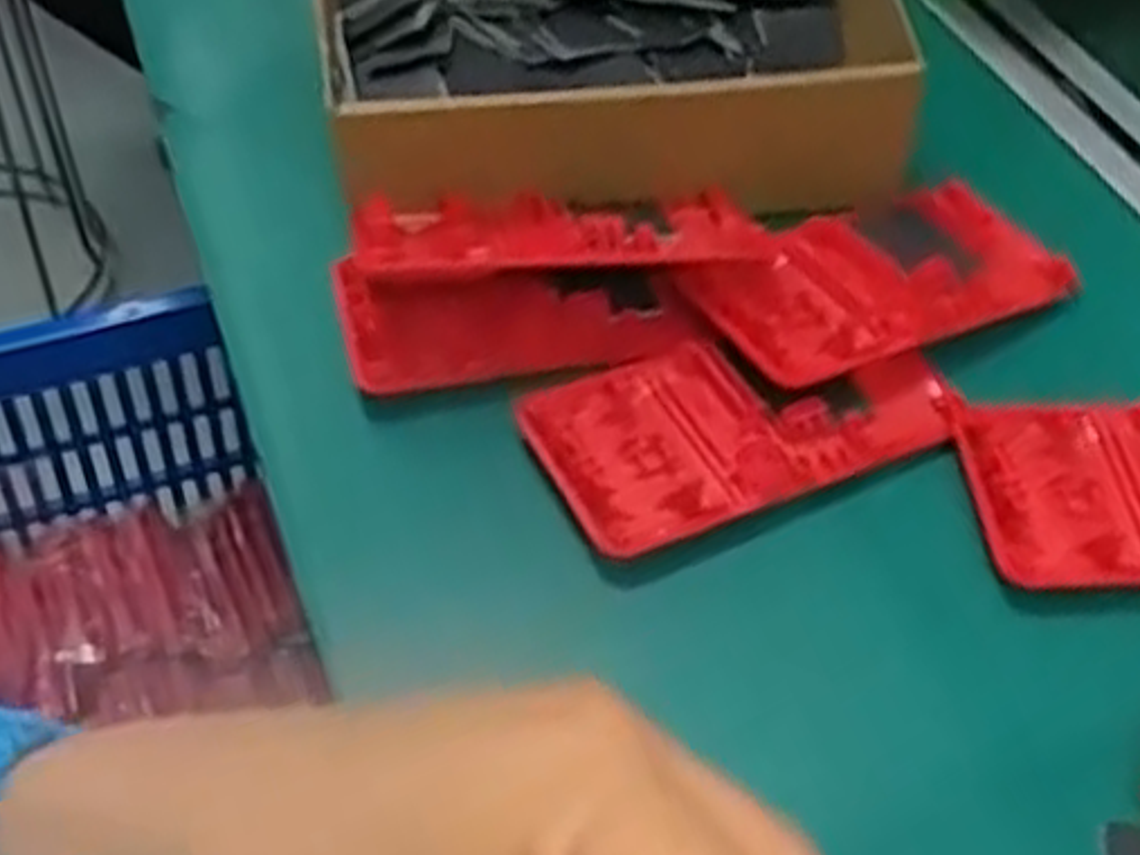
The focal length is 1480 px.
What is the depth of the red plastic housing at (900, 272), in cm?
44.4
